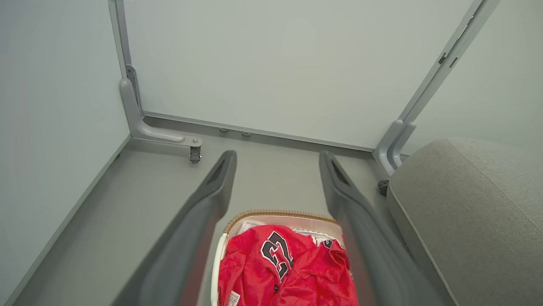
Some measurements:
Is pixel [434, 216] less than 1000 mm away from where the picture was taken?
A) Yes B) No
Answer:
A)
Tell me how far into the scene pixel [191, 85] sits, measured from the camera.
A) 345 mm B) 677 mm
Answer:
B)
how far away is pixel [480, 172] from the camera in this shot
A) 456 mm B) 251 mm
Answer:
A)
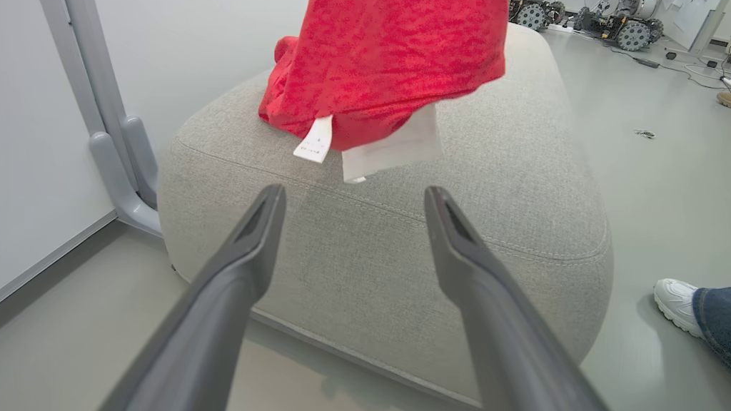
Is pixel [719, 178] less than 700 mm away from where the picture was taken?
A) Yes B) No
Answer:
B)
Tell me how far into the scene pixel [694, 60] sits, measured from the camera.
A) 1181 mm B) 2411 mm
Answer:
B)
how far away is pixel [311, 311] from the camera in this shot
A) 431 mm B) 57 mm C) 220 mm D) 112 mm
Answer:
A)
